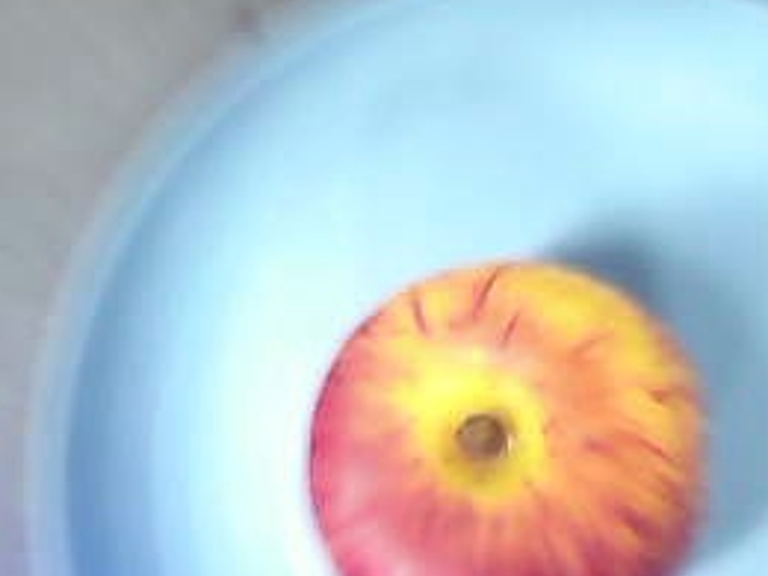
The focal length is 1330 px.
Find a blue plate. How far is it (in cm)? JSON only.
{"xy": [651, 110], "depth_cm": 27.2}
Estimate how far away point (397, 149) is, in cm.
27.5
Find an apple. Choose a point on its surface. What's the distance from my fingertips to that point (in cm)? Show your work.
Where the fingertips would meet: at (447, 450), depth ≈ 13.4 cm
Apple: at (506, 450), depth ≈ 20.7 cm
Forward = object depth - fingertip depth = 20.7 - 13.4 = 7.3 cm
Right of the fingertips ≈ 0.9 cm
Down from the fingertips ≈ 1.4 cm
Total distance = sqrt(forward^2 + right^2 + down^2) = sqrt(7.3^2 + 0.9^2 + 1.4^2) = 7.5 cm
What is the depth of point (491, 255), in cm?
27.4
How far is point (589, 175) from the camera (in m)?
0.273
